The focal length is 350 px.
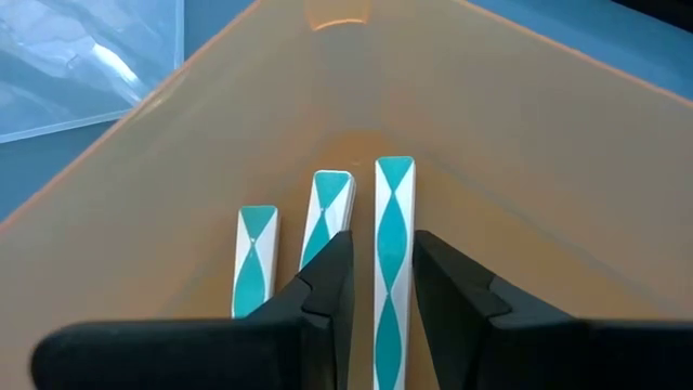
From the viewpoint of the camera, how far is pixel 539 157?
142mm

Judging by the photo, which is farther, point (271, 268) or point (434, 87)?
point (434, 87)

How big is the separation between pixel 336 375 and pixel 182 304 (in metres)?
0.084

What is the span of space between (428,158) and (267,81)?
0.086 meters

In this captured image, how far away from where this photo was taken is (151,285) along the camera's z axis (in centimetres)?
13.4

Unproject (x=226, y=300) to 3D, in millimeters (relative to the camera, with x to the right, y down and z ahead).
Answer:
(-44, 40, 129)

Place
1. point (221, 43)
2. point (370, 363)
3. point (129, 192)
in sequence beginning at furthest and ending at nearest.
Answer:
point (221, 43) > point (129, 192) > point (370, 363)

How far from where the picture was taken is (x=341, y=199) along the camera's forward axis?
0.127 metres

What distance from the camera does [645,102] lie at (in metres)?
0.147

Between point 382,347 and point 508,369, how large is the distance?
5.8 cm

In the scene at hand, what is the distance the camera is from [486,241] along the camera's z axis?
0.426 feet

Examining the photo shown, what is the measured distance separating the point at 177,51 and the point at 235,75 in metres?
0.039

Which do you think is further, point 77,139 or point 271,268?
point 77,139

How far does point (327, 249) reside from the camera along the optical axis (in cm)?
9.0

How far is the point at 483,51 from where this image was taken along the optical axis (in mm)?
166

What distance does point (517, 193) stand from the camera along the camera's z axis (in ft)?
0.449

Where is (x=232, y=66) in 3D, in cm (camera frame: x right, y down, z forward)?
(-5.7, -6.4, 17.7)
